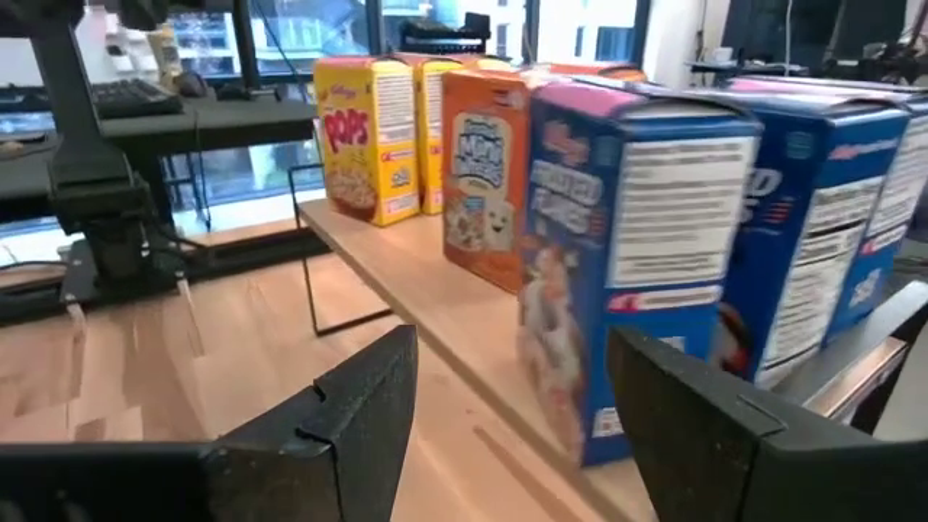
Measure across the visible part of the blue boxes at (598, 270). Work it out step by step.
Actual size ~ 7.6 cm
Endpoints: (520, 253), (718, 298)
Size in the image = sqrt((718 - 520)**2 + (298 - 253)**2) = 203 px
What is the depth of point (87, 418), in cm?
38.8
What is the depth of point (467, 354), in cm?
23.1
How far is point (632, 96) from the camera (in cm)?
13.3
